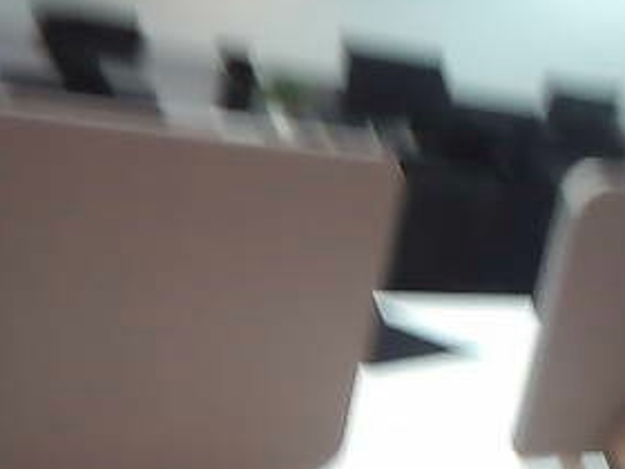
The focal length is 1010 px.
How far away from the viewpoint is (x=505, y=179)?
110.50 inches

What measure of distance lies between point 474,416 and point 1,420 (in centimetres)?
63.1

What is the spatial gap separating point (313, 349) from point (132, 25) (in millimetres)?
2443

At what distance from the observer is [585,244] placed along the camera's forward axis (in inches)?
38.34

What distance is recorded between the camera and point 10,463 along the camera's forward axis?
778 mm

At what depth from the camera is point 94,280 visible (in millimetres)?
763

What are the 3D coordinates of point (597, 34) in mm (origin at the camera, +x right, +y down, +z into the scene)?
(1345, -941, 4830)

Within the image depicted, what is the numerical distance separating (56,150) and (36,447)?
0.23 m

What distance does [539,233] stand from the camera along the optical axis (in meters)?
2.75

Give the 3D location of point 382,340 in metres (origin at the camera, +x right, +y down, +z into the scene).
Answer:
(0.104, 0.157, 1.488)

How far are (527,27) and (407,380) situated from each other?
12.301 ft

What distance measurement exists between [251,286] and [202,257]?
5.2 centimetres

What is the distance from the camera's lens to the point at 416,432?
1.13 metres

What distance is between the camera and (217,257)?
2.643ft

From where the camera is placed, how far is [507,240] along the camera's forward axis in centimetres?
272.0

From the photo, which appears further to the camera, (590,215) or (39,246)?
(590,215)

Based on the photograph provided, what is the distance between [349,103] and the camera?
11.353 ft

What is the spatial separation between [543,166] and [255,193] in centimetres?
208.2

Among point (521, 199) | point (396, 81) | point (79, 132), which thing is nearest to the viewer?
point (79, 132)

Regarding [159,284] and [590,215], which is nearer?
[159,284]

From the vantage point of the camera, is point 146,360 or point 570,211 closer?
point 146,360

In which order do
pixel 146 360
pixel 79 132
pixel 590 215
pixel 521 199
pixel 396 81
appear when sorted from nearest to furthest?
pixel 79 132, pixel 146 360, pixel 590 215, pixel 521 199, pixel 396 81

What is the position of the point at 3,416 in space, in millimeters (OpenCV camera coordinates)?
(-231, 137, 762)
